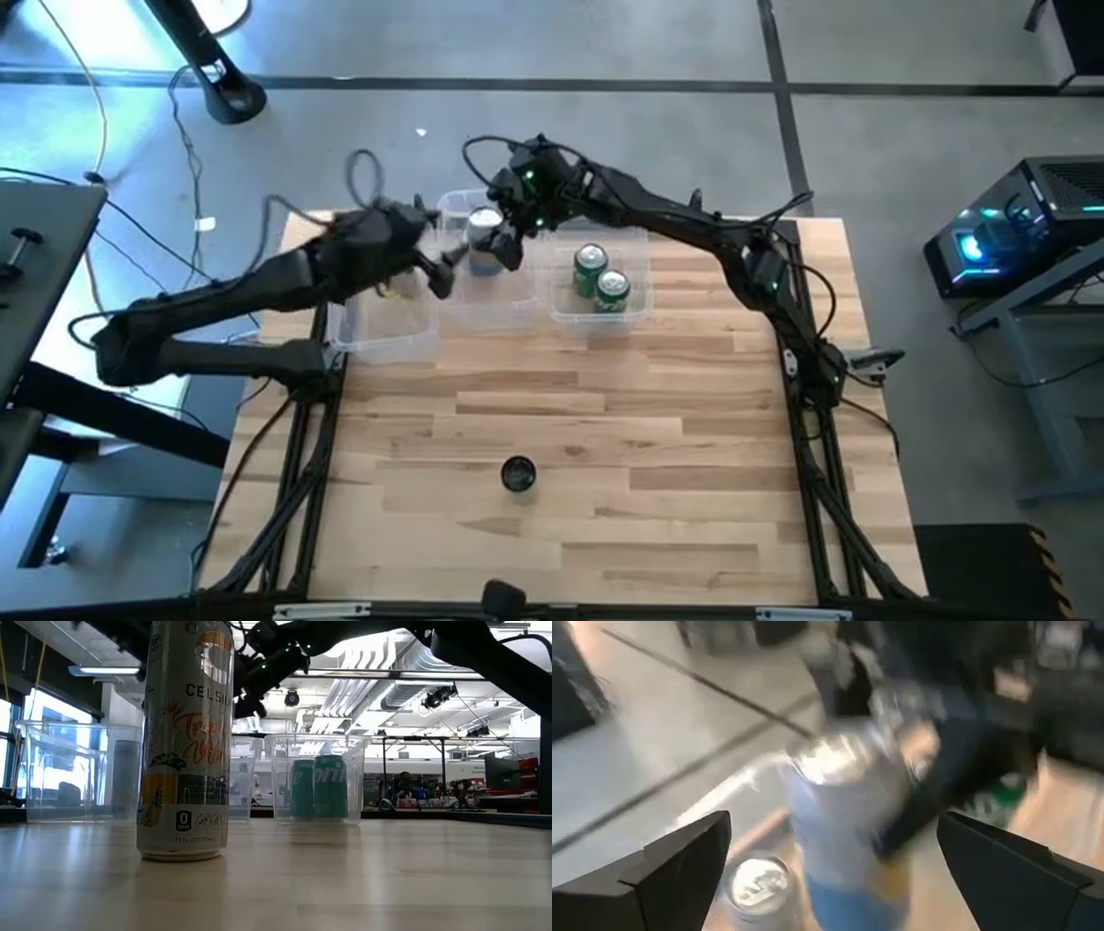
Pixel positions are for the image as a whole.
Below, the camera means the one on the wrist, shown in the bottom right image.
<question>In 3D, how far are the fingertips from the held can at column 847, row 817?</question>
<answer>Around 3.8 cm.</answer>
